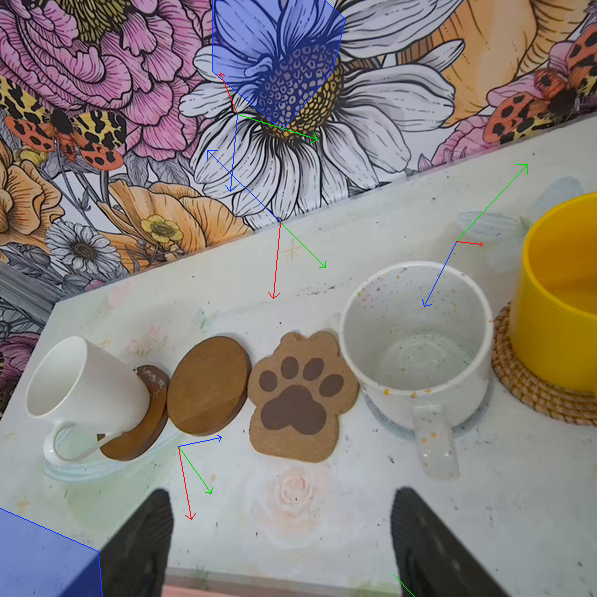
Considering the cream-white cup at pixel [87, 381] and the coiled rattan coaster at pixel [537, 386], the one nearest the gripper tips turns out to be the coiled rattan coaster.
